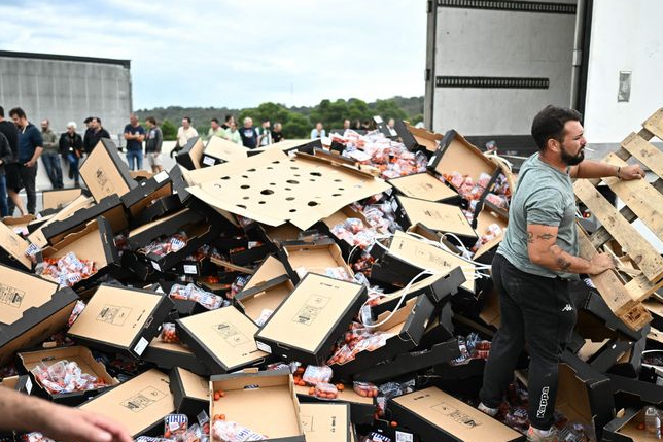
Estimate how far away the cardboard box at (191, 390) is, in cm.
373.0
